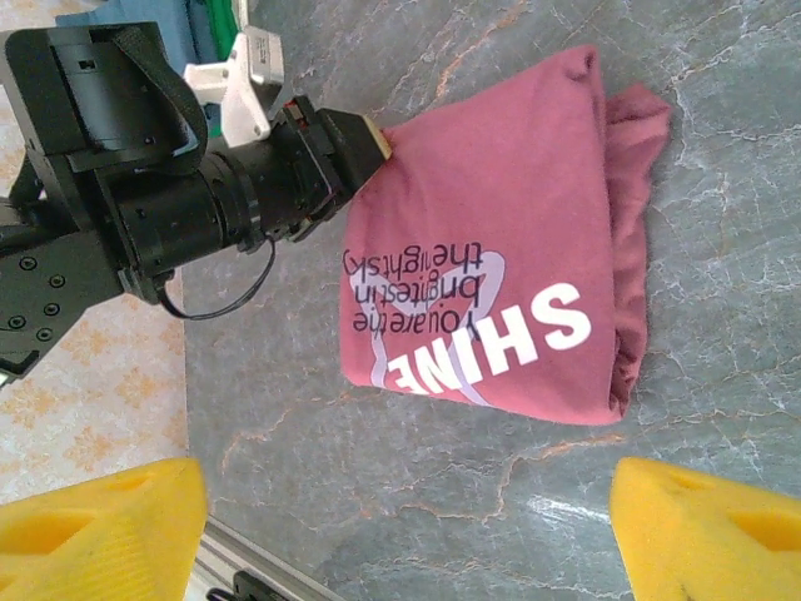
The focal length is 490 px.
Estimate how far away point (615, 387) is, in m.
0.26
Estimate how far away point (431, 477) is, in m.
0.37
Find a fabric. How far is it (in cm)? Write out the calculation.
Position in the image: (493, 257)
Edge pixels: (482, 405), (517, 75)
Size in the image = √((517 − 482)² + (405 − 75)²) = 332 px
Actual size ≈ 19.0 cm
Distance = focal length × actual size ÷ size in the image = 490 × 19.0 ÷ 332 = 28.0 cm
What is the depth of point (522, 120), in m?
0.27
